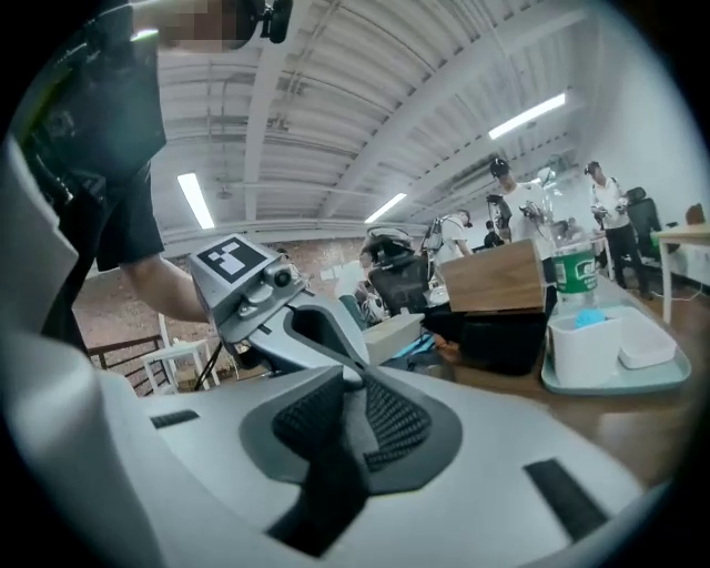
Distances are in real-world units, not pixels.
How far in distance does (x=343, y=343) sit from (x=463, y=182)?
4.657 meters

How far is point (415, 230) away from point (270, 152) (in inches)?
177.72

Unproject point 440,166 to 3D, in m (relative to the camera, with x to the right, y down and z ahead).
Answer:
(1.733, -2.307, 2.773)

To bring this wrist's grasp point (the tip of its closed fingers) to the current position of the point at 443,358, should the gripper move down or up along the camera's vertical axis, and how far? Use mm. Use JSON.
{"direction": "down", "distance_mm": 120}

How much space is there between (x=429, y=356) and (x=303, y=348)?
33.9 centimetres

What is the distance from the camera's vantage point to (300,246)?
11.615 feet

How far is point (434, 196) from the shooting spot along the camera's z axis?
12.871 ft

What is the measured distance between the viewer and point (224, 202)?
7.367 feet

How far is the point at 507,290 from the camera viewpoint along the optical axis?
0.772 feet

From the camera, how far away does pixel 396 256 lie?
3.851 feet

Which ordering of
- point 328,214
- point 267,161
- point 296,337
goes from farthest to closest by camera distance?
point 328,214 → point 267,161 → point 296,337

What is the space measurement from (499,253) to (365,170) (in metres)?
2.592

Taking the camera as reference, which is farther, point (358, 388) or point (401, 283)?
point (401, 283)

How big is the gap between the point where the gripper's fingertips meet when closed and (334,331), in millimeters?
45

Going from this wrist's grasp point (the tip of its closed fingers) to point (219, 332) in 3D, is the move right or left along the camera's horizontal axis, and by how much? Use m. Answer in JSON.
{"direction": "left", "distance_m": 0.116}

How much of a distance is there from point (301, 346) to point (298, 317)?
4.1cm

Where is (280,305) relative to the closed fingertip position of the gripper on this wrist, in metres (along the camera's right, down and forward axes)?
(-0.064, -0.030, 0.044)

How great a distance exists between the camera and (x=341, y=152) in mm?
2126

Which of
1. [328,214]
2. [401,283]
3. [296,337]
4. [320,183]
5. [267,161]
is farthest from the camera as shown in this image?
[328,214]

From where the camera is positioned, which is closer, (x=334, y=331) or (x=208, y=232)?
(x=334, y=331)

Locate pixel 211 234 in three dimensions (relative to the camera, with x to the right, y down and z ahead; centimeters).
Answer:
(-270.1, -87.5, 251.4)

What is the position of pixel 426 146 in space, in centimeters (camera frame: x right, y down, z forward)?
(122.5, -230.3, 228.5)

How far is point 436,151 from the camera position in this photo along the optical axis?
2420 millimetres

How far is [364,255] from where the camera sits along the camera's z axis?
136.9 centimetres

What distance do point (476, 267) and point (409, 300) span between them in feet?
3.119

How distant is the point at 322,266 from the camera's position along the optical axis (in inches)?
147.12

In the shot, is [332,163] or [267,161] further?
[332,163]
